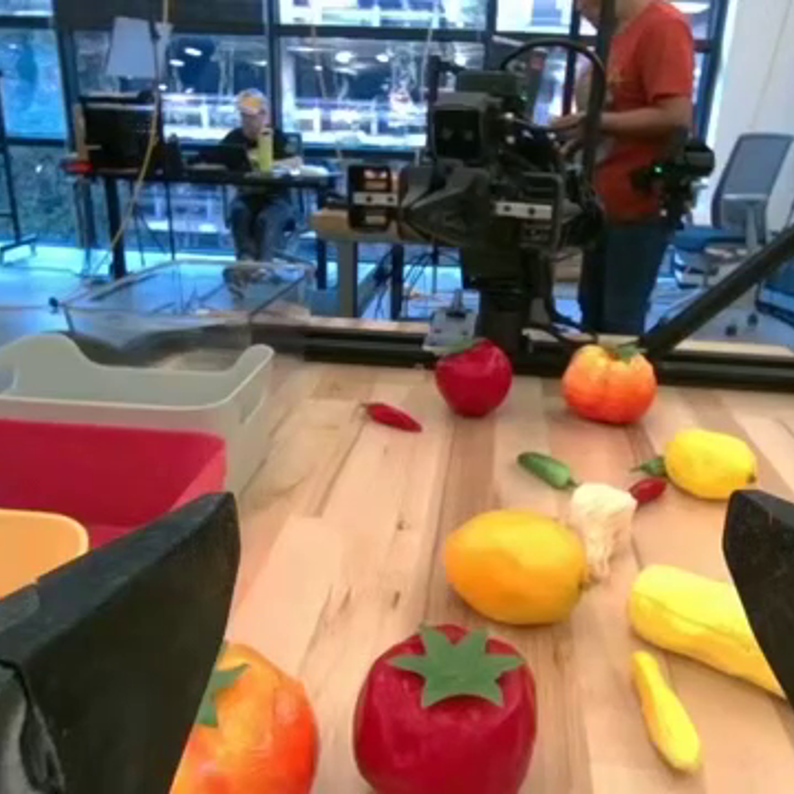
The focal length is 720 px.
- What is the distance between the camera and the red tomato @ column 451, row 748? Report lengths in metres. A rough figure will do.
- 0.23 m.
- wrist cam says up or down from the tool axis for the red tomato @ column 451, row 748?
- Down.
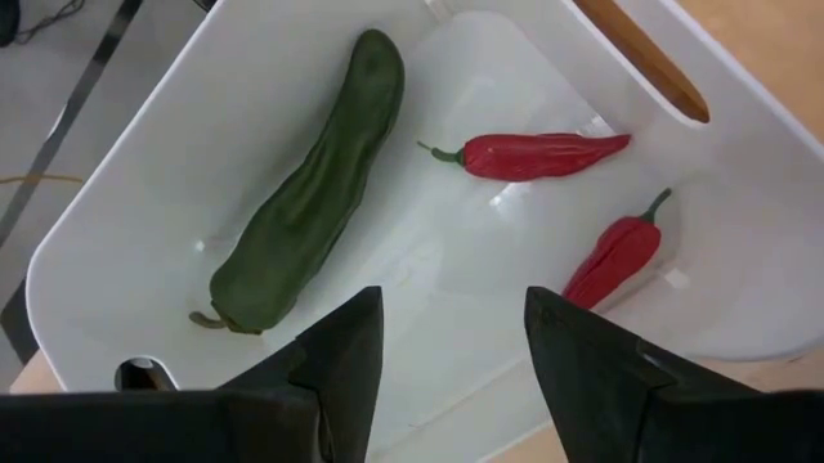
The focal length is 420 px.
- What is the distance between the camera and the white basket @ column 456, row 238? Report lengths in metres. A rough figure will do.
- 0.17 m.
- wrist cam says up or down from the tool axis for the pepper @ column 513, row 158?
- Up.
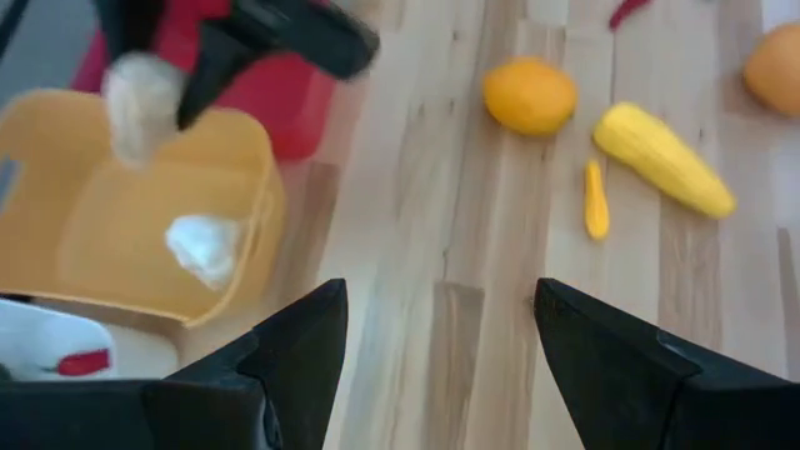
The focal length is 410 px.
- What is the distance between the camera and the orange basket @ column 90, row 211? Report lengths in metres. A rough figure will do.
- 0.34 m.
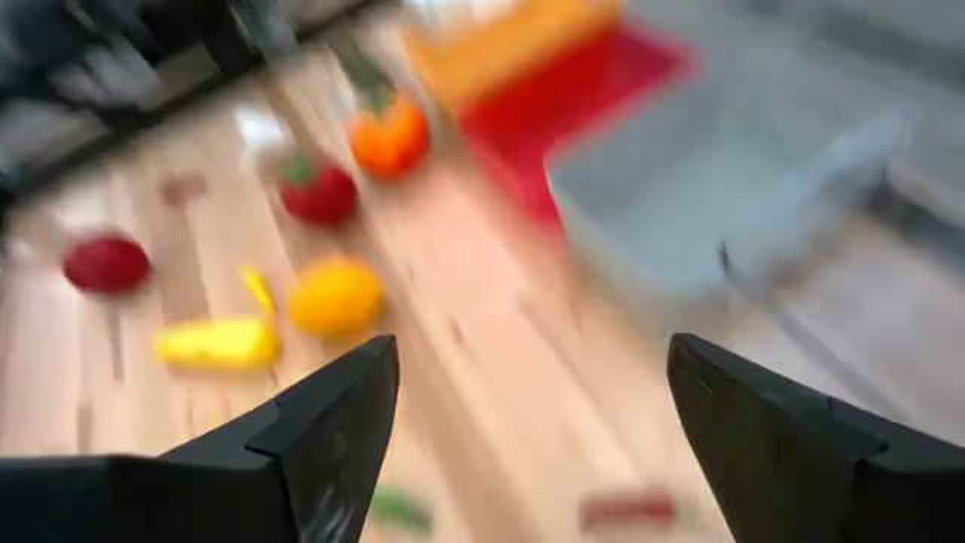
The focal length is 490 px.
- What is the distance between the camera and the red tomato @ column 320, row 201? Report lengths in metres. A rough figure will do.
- 0.43 m.
